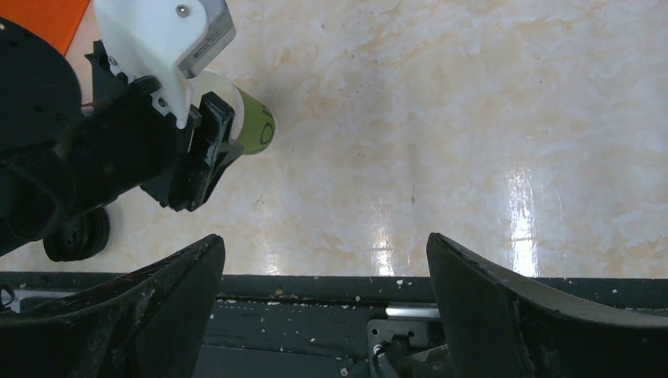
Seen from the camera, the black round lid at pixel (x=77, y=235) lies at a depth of 50.2 cm.
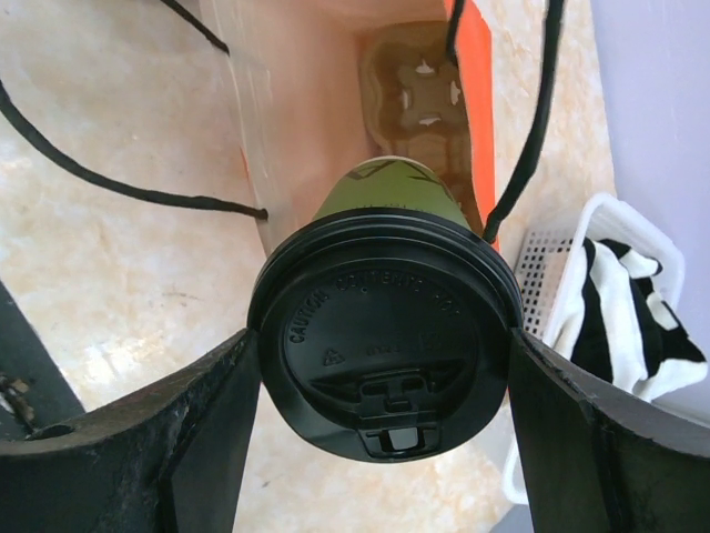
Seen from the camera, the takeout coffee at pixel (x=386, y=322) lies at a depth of 13.9 cm.
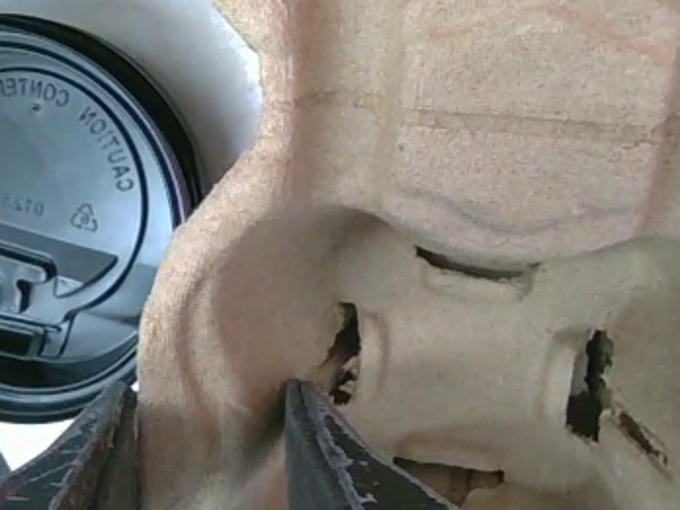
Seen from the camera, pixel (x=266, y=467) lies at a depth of 14.4 cm.
